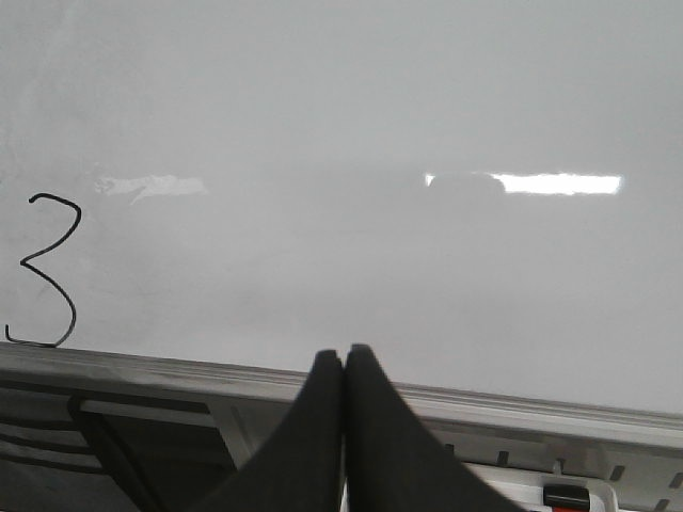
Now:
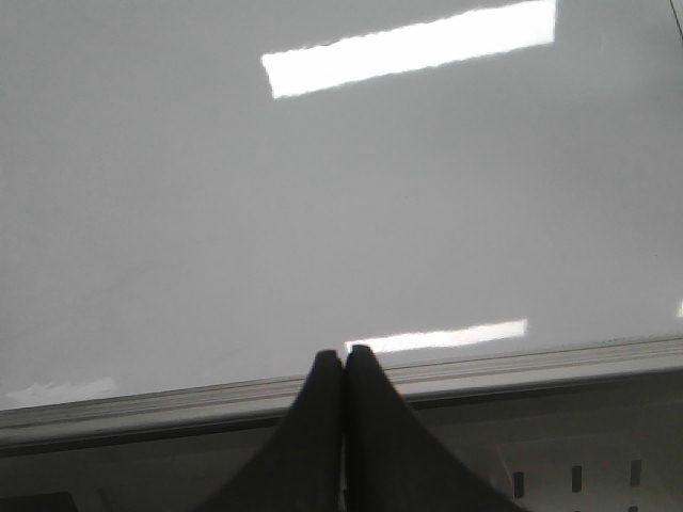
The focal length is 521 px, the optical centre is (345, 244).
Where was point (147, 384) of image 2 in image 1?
[283, 361]
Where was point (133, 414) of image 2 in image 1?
[270, 387]
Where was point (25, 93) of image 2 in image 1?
[154, 26]
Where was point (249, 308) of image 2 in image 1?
[386, 311]
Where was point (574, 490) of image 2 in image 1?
[670, 485]
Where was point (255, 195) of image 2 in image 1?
[406, 192]
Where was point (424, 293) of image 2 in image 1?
[581, 333]
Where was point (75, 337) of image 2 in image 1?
[215, 305]
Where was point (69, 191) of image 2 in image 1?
[207, 154]
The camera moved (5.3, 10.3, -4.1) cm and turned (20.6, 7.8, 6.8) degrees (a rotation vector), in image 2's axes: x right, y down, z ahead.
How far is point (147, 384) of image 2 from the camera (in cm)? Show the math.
Match in image 1: (283, 361)
Lens distortion: small
With the camera's turn undone = (283, 361) rotated by (-20.6, -7.8, -6.8) degrees = (222, 606)
Disparity in y = 606 - 384 = 222 px
Pixels from centre = 606 - 244 = 362 px
Depth = (focal length · move down - pixels from centre · move ahead) / disparity = (521 · 10.3 - 362 · (-4.1)) / 222 = (5366.3 - (-1484.2)) / 222 = 6850.5 / 222 = 30.9 cm
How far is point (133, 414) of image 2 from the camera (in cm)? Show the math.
Match in image 1: (270, 387)
Lens distortion: small
With the camera's turn undone = (270, 387) rotated by (-20.6, -7.8, -6.8) degrees = (207, 646)
Disparity in y = 646 - 414 = 232 px
Pixels from centre = 646 - 244 = 402 px
Depth = (focal length · move down - pixels from centre · move ahead) / disparity = (521 · 10.3 - 402 · (-4.1)) / 232 = (5366.3 - (-1648.2)) / 232 = 7014.5 / 232 = 30.2 cm
